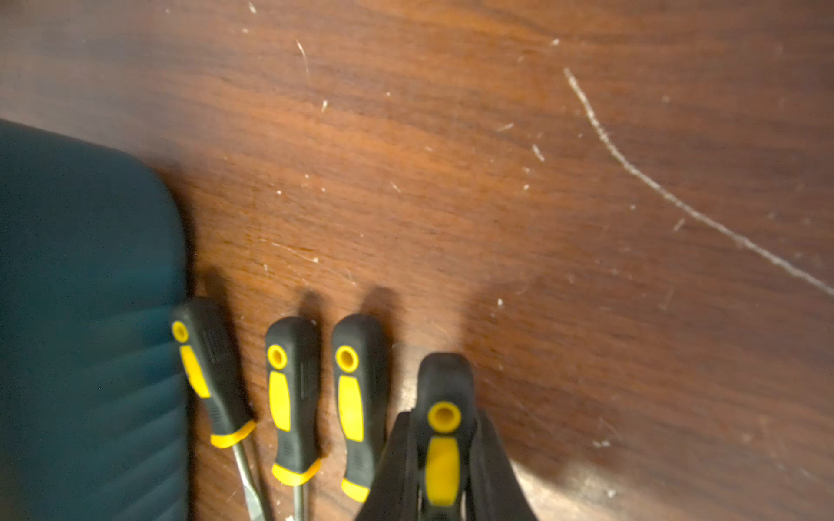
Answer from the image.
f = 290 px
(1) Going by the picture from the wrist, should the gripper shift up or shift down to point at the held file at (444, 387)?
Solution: Up.
